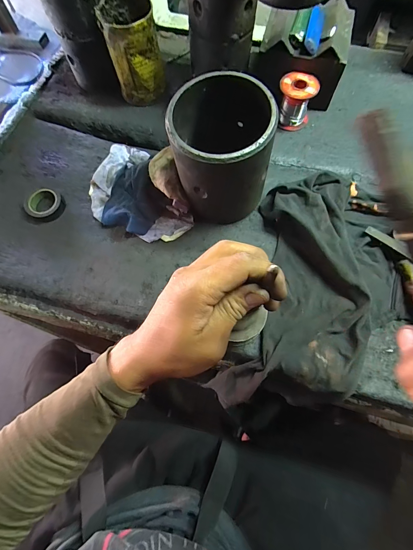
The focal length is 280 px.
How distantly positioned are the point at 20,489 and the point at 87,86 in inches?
21.33

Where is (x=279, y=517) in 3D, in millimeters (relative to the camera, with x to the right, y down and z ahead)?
(105, 347, 400)

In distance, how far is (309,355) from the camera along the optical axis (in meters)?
0.314

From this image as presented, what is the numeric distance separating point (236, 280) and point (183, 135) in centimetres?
22.1

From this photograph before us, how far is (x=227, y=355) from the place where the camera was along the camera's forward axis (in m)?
0.339

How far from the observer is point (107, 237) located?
15.18 inches

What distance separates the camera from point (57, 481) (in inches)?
9.85

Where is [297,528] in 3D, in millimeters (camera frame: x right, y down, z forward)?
(130, 361, 399)

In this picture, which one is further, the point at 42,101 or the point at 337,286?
the point at 42,101

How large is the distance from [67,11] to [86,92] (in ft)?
0.396

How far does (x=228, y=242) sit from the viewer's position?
0.245 metres

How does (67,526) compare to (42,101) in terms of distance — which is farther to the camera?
(42,101)

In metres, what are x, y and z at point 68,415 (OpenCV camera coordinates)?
(-0.116, 0.118, 0.236)

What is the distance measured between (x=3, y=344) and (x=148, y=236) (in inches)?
46.64

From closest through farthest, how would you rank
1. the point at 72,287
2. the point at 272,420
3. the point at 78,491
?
the point at 72,287
the point at 78,491
the point at 272,420

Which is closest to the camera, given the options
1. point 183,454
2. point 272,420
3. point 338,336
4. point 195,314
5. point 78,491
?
point 195,314

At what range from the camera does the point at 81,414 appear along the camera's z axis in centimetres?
23.5

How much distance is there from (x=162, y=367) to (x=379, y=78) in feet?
1.894

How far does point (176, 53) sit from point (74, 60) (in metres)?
0.182

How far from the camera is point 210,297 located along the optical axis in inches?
8.00

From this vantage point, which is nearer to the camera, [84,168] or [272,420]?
[84,168]

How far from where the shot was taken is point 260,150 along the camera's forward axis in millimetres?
267

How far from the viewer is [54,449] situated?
239 millimetres
